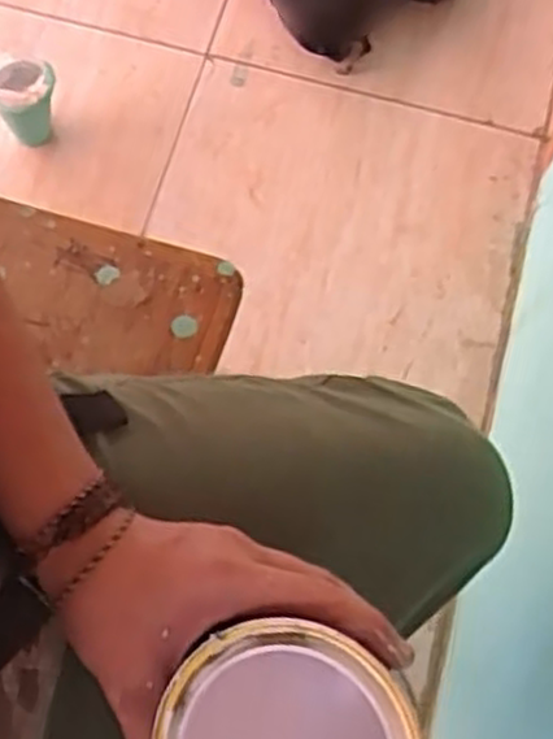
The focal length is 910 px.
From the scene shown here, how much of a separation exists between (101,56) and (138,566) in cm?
87.3

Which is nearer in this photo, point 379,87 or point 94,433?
point 94,433

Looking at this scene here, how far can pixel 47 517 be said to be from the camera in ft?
1.226

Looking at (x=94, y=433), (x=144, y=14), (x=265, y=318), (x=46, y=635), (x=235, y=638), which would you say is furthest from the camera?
(x=144, y=14)

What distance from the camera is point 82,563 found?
0.375 metres

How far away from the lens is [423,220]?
104.1 centimetres

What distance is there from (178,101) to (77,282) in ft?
1.773

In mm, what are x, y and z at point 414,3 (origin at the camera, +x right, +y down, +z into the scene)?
(167, -448, 1128)

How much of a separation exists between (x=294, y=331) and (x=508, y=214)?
28.4cm

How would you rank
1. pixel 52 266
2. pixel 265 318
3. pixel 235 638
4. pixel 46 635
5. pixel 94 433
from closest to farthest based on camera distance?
pixel 235 638 < pixel 46 635 < pixel 94 433 < pixel 52 266 < pixel 265 318

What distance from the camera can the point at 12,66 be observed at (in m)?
0.967

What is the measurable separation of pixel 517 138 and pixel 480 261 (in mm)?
175

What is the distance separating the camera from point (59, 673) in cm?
39.7

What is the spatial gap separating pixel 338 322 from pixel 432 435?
1.580 feet

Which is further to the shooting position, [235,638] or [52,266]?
[52,266]

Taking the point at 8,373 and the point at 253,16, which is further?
the point at 253,16

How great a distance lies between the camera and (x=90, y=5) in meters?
1.118

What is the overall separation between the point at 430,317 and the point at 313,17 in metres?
0.400

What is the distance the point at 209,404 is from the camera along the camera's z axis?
1.595 ft

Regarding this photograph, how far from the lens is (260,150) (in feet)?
3.405

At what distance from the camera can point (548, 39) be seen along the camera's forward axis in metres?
1.169

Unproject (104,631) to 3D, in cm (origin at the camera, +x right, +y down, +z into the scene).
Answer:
(-7.1, 10.8, 37.4)

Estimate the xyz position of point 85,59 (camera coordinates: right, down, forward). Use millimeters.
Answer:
(-237, -385, 1097)
